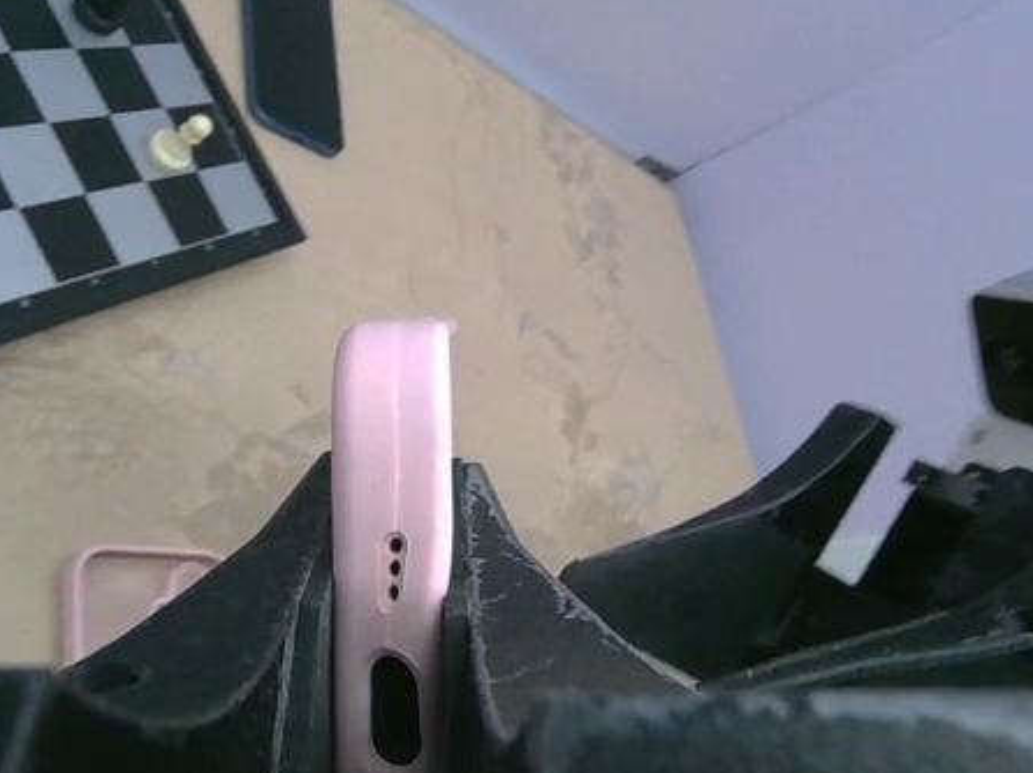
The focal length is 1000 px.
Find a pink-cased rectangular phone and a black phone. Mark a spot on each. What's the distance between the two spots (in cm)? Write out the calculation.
Pink-cased rectangular phone: at (390, 364), depth ≈ 10.5 cm
Black phone: at (288, 5), depth ≈ 63.8 cm
Difference across the image ≈ 22.9 cm
Depth difference = 63.8 - 10.5 = 53.3 cm
Straight-line distance = sqrt(difference across the image^2 + depth difference^2) = sqrt(22.9^2 + 53.3^2) = 58.0 cm
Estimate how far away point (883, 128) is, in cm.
95.4
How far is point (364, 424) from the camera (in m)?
0.102
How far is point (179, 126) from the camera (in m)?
0.498
